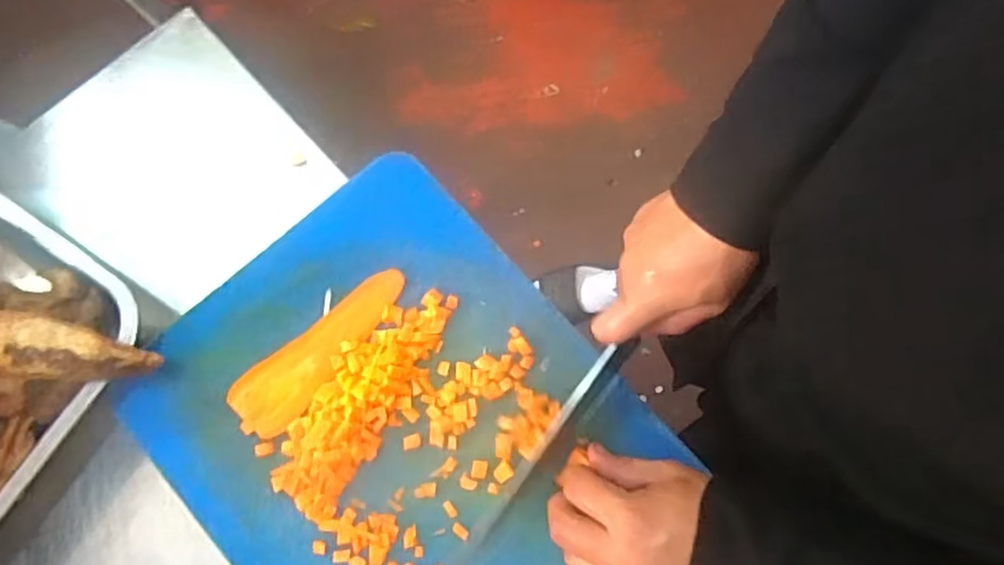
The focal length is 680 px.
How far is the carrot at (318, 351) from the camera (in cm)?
51.4
